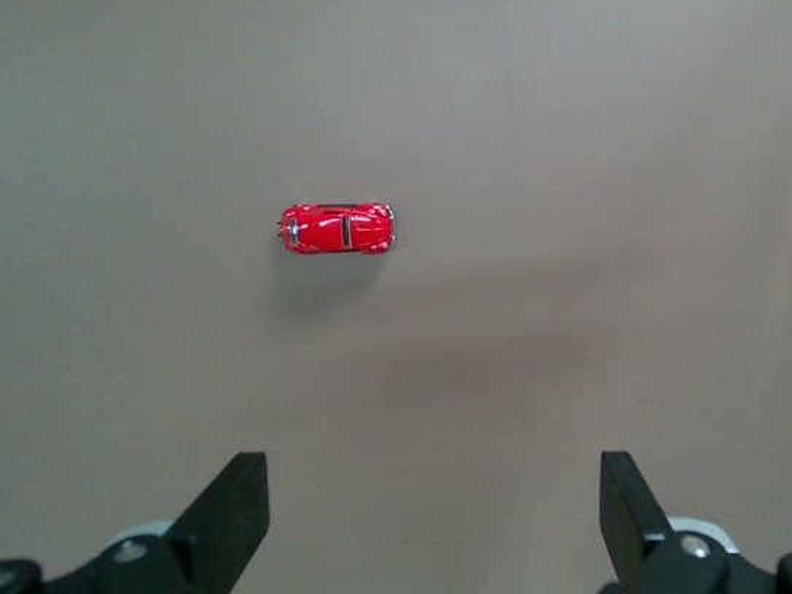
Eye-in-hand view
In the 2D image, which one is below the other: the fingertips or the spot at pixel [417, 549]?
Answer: In the 2D image, the spot at pixel [417, 549] is below the fingertips.
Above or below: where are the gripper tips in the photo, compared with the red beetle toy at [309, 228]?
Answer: In the photo, the gripper tips are below the red beetle toy at [309, 228].
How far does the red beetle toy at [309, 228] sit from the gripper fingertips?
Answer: 37.3 centimetres, roughly.
